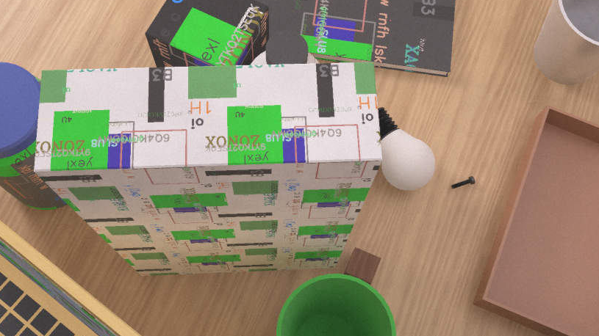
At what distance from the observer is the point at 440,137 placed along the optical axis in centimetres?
66.6

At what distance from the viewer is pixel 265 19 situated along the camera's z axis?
0.575m

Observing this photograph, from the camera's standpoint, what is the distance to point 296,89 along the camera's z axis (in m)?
0.358

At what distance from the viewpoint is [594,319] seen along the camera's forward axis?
61.4 cm

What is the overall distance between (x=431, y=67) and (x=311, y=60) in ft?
0.615

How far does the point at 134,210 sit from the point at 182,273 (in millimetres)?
210

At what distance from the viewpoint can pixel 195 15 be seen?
1.839ft

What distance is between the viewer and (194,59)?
0.556 meters

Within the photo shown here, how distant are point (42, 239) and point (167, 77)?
1.076ft

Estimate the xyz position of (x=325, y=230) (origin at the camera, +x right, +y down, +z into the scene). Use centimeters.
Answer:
(1.8, 4.3, 48.6)

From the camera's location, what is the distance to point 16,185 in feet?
1.830

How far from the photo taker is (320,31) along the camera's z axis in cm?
68.4

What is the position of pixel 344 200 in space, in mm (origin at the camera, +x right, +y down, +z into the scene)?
(26, 19, 415)

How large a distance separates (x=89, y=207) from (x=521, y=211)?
40.0cm

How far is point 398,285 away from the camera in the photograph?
2.038 ft

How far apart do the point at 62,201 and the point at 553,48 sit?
457mm

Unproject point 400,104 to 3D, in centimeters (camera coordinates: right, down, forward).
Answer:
(9.7, -6.1, 67.6)
